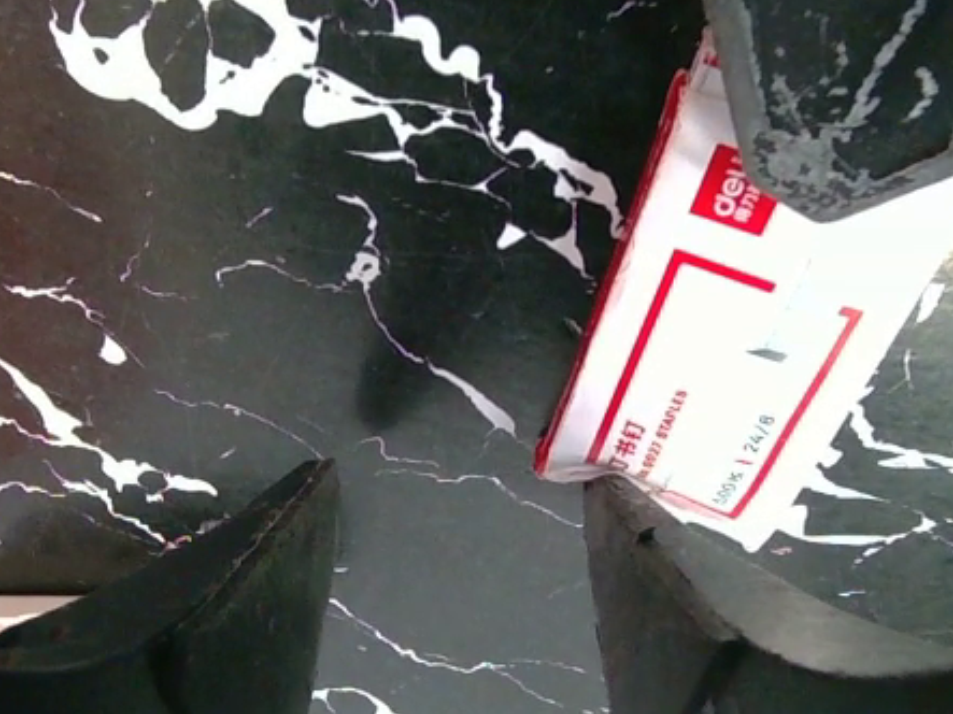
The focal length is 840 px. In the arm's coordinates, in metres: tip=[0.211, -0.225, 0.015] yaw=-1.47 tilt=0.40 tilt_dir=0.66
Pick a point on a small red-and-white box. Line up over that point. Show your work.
Small red-and-white box: at (726, 362)
Spot straight below the gripper: (468, 454)
Error right in the picture ≈ 0.041 m
Error up in the picture ≈ 0.033 m
Picture right, in the arm's axes = (cos(yaw), sin(yaw)) = (cos(-1.47), sin(-1.47)) = (0.101, -0.995)
Picture up, in the arm's axes = (-sin(yaw), cos(yaw)) = (0.995, 0.101)
Move = error right × picture right + error up × picture up = 0.041 × (0.101, -0.995) + 0.033 × (0.995, 0.101) = (0.037, -0.037) m
Goal = tip + move = (0.211, -0.225) + (0.037, -0.037) = (0.248, -0.262) m
Length of the move = √(0.037² + (-0.037)²) = 0.052 m
Lined up before moving (within 0.02 m)? 0.052 ≥ 0.02, so no
